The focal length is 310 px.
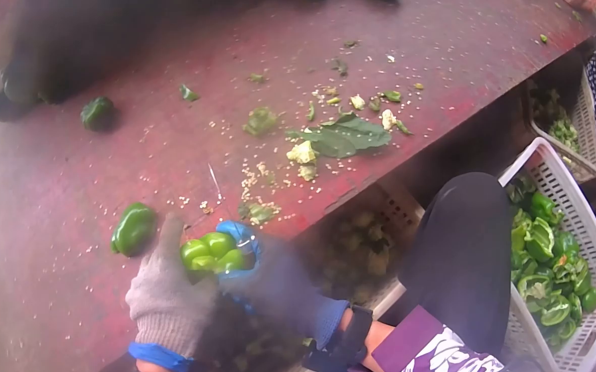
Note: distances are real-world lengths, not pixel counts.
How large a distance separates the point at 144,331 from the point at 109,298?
0.149 m

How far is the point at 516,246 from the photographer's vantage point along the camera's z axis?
0.565 metres

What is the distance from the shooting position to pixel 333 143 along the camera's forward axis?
17.58 inches

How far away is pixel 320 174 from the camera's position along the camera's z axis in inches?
16.94

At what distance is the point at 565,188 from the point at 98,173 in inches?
38.42

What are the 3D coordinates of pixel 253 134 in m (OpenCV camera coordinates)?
(-0.064, -0.077, 0.450)

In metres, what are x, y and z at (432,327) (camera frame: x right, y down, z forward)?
(0.133, 0.131, 0.256)

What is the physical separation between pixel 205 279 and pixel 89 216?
270 millimetres

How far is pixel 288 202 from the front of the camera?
0.414 meters

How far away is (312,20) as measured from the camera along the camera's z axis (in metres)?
0.563

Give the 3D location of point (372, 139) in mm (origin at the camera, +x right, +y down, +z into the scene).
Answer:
(105, -68, 432)

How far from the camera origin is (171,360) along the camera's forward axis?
253 mm

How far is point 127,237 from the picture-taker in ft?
1.253

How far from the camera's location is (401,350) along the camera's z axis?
0.246 metres

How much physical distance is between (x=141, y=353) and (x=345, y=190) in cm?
32.3

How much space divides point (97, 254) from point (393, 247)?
0.541 meters

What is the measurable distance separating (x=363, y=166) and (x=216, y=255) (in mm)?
235

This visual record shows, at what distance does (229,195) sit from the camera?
0.424 meters
